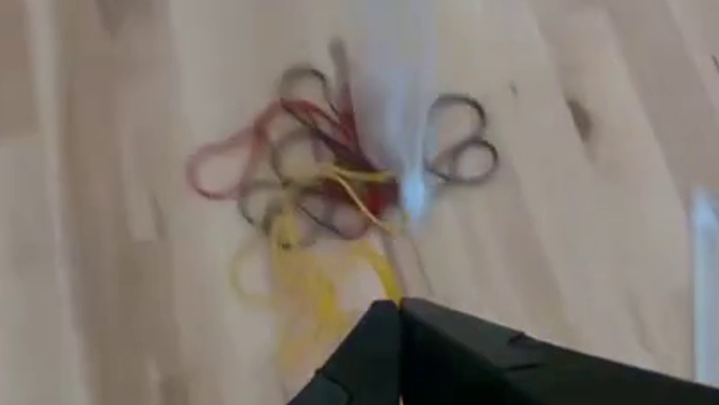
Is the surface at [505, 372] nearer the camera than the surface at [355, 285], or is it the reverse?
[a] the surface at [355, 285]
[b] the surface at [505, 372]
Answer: [b] the surface at [505, 372]
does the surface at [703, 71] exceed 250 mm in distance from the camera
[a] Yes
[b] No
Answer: [a] Yes
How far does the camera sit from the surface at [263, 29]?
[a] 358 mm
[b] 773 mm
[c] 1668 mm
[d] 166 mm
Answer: [a] 358 mm
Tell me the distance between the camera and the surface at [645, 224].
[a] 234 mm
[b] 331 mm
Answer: [b] 331 mm
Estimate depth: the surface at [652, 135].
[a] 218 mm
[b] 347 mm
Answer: [b] 347 mm
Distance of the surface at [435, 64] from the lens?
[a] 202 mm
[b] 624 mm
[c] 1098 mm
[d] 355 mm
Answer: [d] 355 mm
